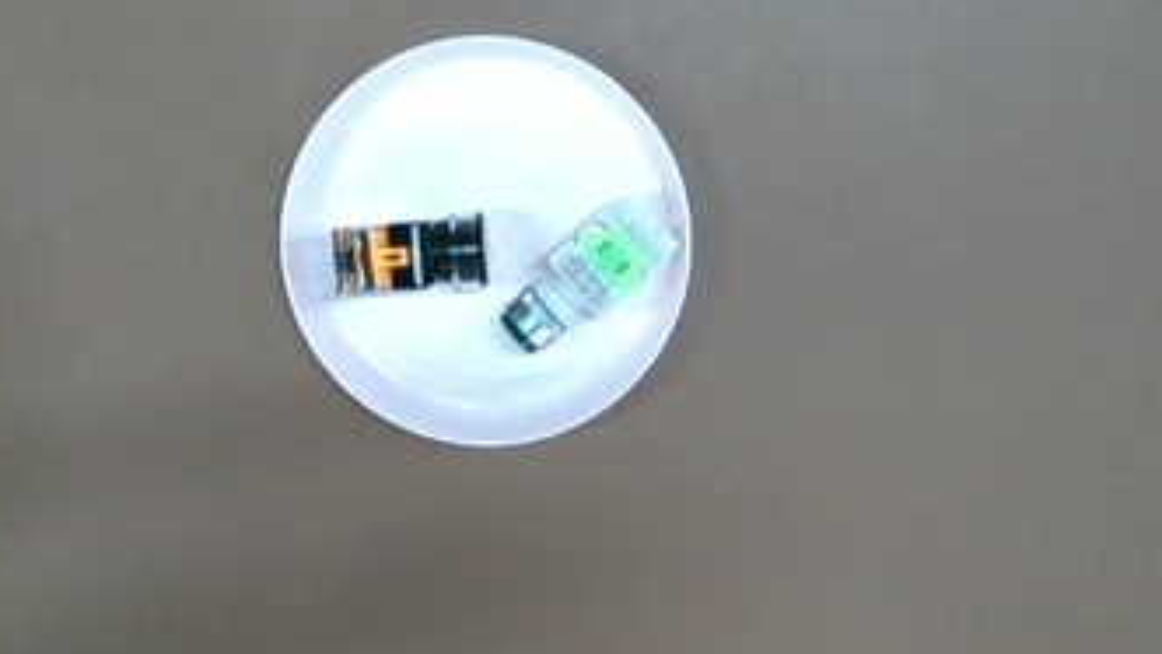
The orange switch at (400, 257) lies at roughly 23.8 inches from the camera.
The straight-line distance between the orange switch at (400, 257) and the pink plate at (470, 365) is 2.3 inches.
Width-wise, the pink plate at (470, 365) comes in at 7.1 inches.
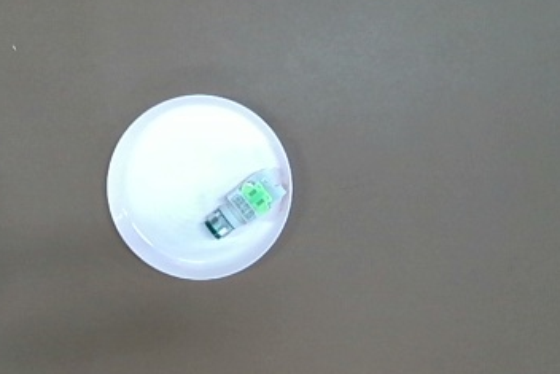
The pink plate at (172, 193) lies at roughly 24.5 inches from the camera.
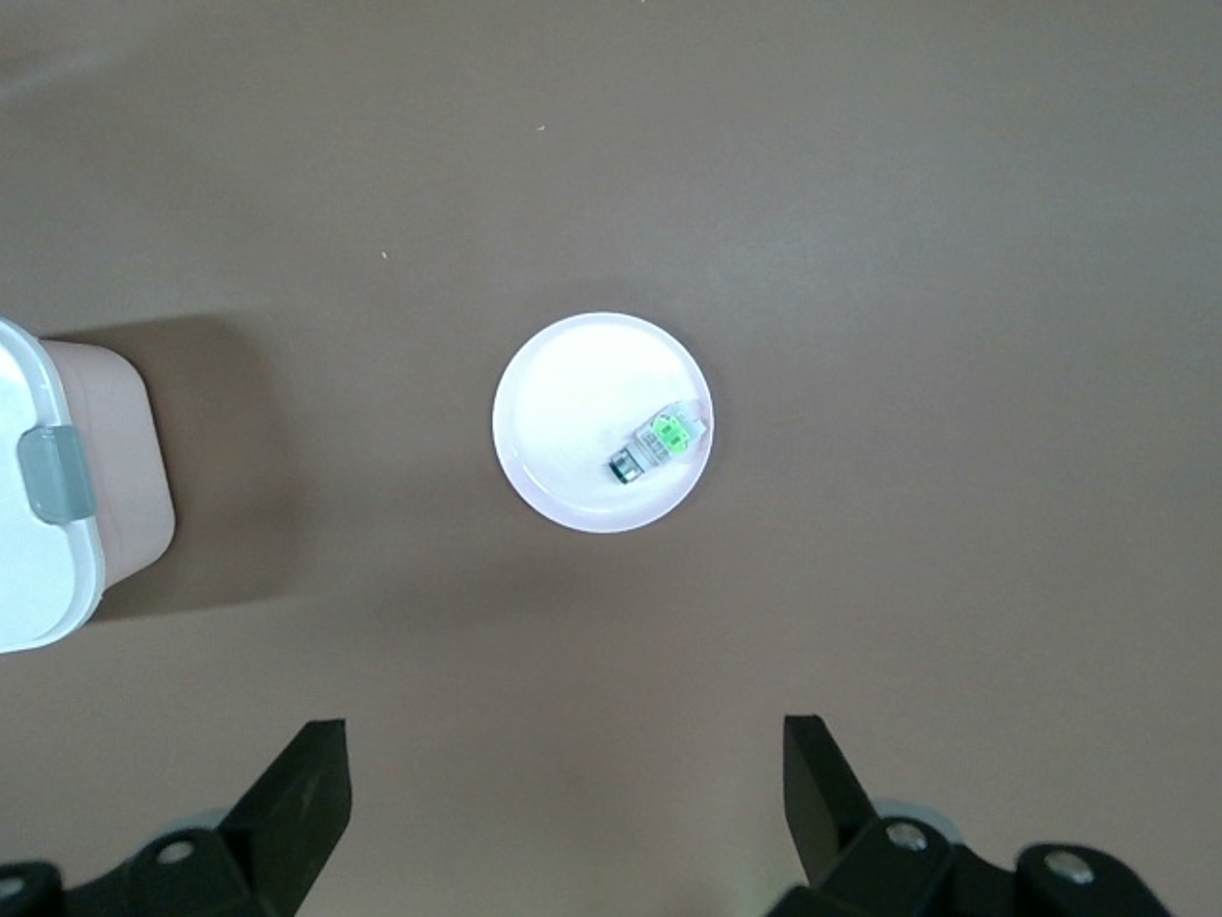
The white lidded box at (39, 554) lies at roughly 19.7 inches from the camera.
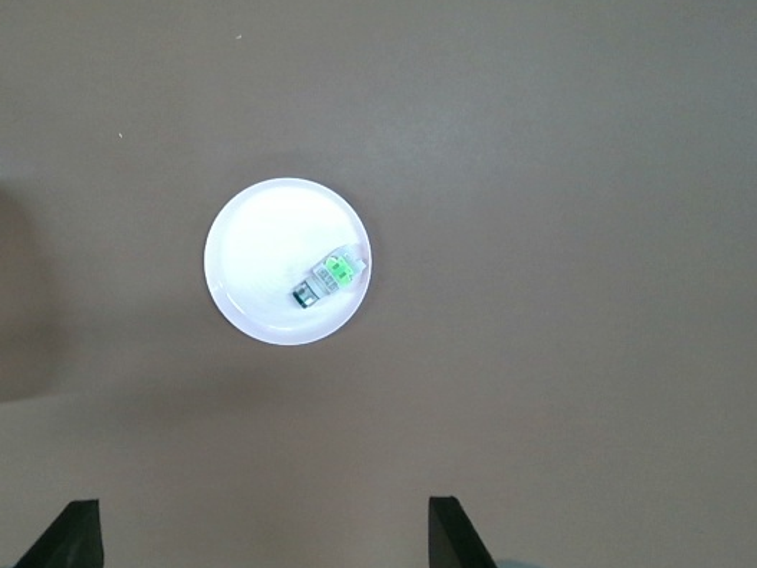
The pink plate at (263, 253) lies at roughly 24.4 inches from the camera.
